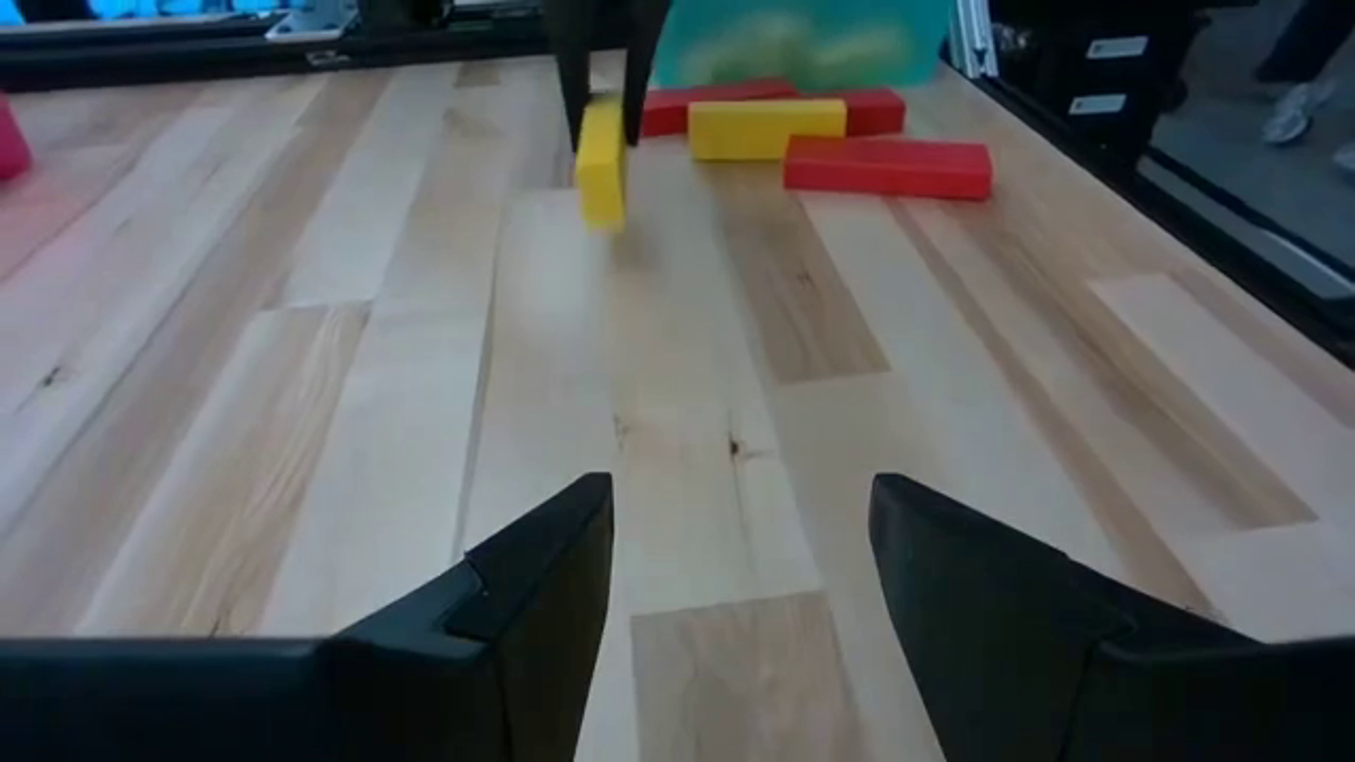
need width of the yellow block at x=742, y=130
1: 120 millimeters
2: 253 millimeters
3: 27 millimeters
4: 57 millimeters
3
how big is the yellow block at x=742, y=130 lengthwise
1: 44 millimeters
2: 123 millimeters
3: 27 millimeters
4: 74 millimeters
4
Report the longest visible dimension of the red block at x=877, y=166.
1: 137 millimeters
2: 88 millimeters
2
